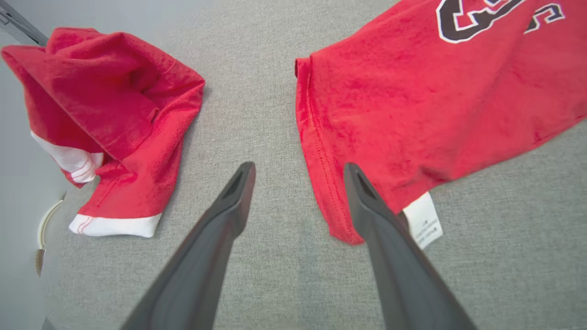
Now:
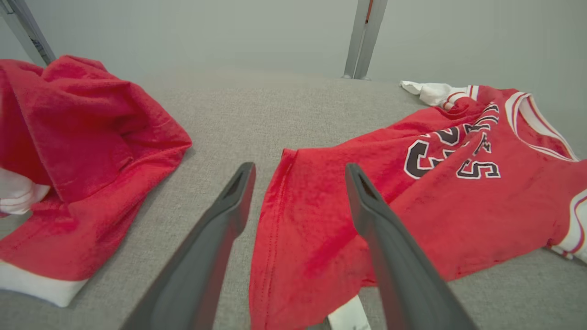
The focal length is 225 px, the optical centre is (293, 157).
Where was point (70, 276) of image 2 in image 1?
[145, 213]
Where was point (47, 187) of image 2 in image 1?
[101, 153]
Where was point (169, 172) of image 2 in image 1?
[195, 113]
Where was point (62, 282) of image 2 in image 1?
[141, 219]
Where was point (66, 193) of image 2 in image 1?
[116, 151]
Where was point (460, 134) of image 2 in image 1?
out of view
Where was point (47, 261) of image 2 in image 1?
[124, 207]
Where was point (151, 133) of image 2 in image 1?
[164, 81]
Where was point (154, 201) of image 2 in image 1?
[191, 142]
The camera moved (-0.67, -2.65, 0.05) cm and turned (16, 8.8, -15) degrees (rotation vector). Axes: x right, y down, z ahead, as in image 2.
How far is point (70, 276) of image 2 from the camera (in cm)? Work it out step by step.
In image 1: (145, 213)
Lens distortion: too large to triangulate
Depth ≈ 14.4 cm
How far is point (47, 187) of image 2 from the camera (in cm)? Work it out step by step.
In image 1: (101, 153)
Lens distortion: too large to triangulate
Depth ≈ 18.0 cm
